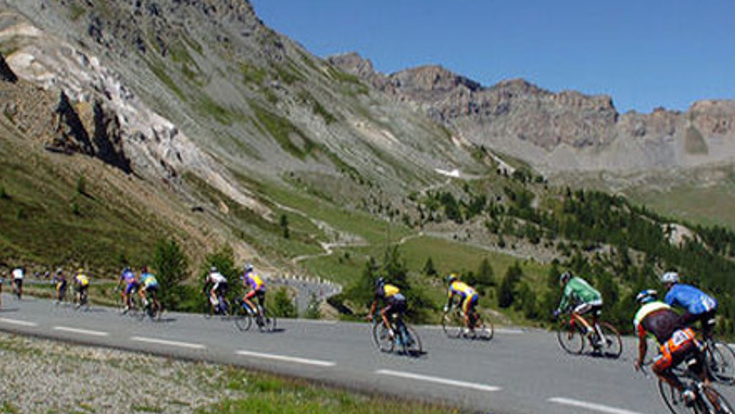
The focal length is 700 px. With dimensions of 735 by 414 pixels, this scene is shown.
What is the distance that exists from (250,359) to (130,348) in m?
4.29

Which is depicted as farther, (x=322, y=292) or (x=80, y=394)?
(x=322, y=292)

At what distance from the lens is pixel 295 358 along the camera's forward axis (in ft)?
60.7

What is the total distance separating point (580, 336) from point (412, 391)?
680 centimetres

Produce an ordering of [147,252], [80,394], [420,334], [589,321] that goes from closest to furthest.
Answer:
[80,394]
[589,321]
[420,334]
[147,252]

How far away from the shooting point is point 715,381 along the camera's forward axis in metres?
14.3

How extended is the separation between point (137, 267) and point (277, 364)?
5342 cm

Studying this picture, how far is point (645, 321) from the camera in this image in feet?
35.3

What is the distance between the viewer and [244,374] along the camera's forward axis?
15961mm

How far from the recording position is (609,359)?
17.5m

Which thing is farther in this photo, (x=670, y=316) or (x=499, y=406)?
(x=499, y=406)

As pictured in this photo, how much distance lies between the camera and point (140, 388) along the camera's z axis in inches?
539

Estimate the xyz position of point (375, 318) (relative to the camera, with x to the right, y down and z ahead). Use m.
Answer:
(0.22, 3.16, 19.94)

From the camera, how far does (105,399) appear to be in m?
12.2

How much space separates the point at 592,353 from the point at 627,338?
387cm

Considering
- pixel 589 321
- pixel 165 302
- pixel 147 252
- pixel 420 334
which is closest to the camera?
pixel 589 321

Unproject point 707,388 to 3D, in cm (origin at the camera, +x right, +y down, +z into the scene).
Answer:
(466, 249, 986)

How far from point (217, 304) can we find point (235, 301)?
2.01 metres

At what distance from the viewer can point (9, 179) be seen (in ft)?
243

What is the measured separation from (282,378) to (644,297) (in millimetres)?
7707

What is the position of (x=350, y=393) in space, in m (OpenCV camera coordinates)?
(-0.35, 3.78, 14.17)

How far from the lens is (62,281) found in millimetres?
37874

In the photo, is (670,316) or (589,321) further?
(589,321)
